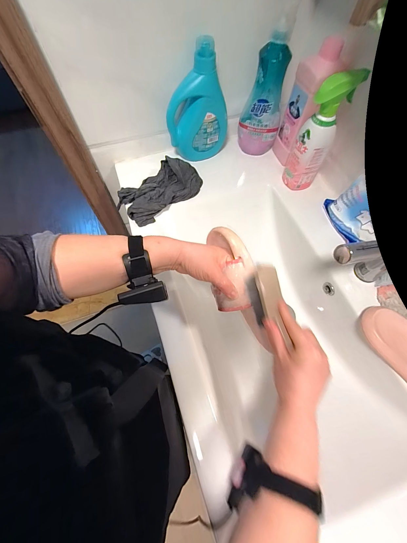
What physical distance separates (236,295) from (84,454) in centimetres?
24.9

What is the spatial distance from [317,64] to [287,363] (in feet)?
1.904

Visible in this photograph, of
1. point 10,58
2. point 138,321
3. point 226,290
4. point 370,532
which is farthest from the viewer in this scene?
point 138,321

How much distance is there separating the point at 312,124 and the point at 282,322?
40.5 cm

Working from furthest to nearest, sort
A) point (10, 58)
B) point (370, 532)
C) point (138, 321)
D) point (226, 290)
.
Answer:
point (138, 321) > point (370, 532) > point (10, 58) > point (226, 290)

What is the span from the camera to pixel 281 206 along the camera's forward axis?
62.2 cm

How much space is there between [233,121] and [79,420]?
28.72 inches

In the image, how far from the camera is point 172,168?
0.560 m

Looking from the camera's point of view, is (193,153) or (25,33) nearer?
(25,33)

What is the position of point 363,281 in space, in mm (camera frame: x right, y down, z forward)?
(334, 21, 481)

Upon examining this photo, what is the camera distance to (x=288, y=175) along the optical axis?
0.581m

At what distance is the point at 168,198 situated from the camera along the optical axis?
536 mm

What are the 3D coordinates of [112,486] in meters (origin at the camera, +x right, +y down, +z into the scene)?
(-0.097, 0.228, 0.246)

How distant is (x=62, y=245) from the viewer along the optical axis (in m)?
0.297

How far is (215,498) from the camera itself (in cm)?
30.7

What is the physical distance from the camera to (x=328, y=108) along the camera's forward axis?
43.7cm

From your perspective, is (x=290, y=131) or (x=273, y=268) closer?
(x=273, y=268)

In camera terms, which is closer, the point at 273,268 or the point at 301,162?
the point at 273,268

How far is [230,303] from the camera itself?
0.359 m

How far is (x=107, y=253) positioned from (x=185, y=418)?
27.9cm

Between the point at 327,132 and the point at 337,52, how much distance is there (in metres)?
0.152

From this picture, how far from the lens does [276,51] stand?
0.457m

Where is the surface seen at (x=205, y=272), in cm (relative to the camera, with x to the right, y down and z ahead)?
(0.4, 0.2, 33.9)
